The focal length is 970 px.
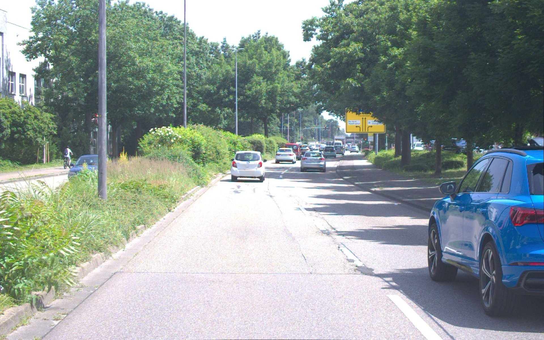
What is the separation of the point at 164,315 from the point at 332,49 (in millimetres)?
48134

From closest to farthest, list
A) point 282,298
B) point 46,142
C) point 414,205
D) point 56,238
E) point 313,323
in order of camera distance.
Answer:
point 313,323, point 282,298, point 56,238, point 414,205, point 46,142

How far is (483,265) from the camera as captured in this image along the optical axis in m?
9.59

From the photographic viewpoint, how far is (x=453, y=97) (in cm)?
2946

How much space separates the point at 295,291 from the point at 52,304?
281cm

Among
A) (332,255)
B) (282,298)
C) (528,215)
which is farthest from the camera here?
(332,255)

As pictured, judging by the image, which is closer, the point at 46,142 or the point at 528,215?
the point at 528,215

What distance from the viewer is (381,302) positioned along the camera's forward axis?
1010 cm

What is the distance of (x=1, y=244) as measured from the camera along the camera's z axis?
8.77 meters

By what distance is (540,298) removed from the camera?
775 cm

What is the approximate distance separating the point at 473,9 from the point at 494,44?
127 cm

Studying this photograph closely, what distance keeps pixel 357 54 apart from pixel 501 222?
4461 centimetres

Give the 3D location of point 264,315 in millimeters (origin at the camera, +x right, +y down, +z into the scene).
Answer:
(-52, 1411, 9264)

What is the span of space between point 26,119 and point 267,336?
62878 mm

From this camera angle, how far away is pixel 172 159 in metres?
39.5

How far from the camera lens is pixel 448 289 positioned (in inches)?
450

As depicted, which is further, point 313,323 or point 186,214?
point 186,214

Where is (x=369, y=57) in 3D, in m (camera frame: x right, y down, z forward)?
(5.51, -5.99, 53.64)

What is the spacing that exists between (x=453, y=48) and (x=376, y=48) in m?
26.1

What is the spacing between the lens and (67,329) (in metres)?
8.43

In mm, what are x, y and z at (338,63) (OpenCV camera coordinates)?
(3872, -5796, 55166)

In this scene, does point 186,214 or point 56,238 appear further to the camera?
point 186,214

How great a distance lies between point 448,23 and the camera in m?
30.8
